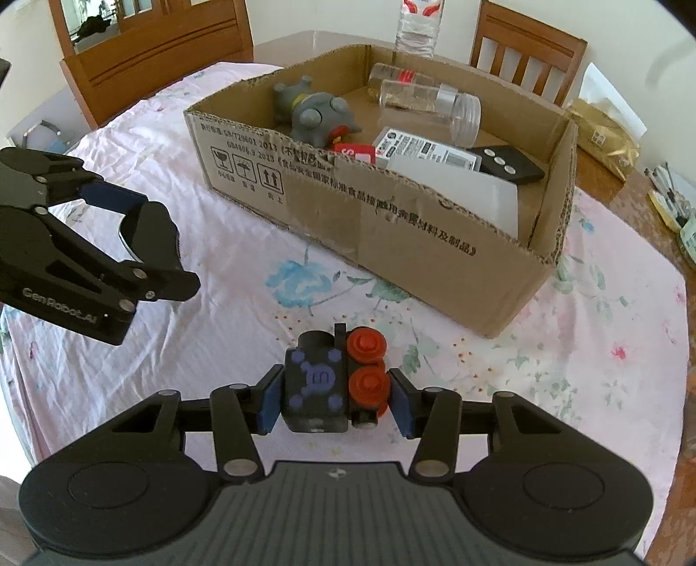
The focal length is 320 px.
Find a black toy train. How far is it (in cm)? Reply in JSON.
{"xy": [331, 388], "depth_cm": 12.4}
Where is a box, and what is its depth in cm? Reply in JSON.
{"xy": [392, 209], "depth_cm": 15.0}
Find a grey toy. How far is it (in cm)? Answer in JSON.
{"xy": [316, 116], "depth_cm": 21.8}
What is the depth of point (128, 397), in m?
0.159
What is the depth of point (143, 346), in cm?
17.6
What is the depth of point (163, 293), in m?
0.152
